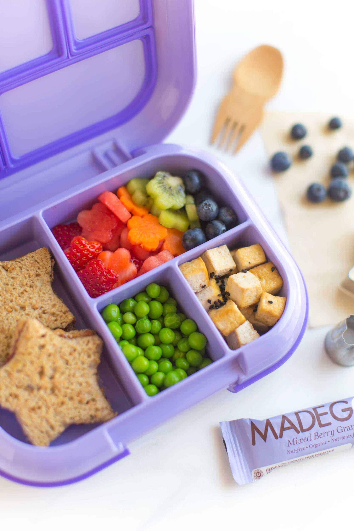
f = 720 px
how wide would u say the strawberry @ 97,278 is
2.0 centimetres
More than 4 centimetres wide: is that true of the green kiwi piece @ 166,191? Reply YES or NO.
NO
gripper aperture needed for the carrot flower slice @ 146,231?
2.3 centimetres
